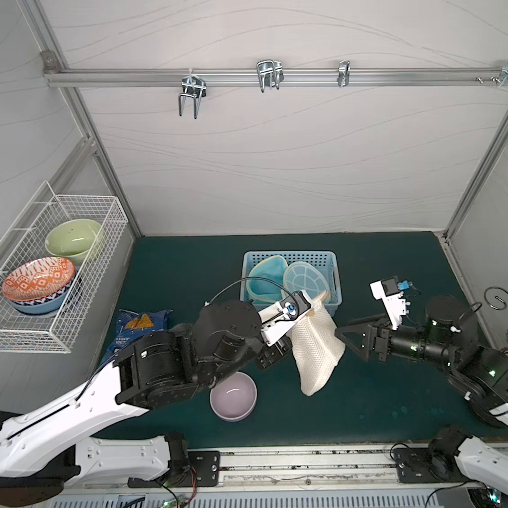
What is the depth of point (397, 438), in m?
0.799
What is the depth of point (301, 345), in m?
0.605
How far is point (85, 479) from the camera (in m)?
0.500
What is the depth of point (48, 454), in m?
0.400
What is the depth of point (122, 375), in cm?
40.0
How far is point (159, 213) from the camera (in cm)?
118.4
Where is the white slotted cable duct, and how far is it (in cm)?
(303, 503), 71.4 cm
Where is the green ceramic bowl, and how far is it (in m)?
(74, 239), 0.752 m
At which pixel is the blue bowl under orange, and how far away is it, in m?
(54, 302), 0.586 m
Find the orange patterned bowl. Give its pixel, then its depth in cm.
(55, 273), 65.9 cm
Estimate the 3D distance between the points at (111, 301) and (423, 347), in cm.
92.6
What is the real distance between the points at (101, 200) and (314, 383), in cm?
63.5
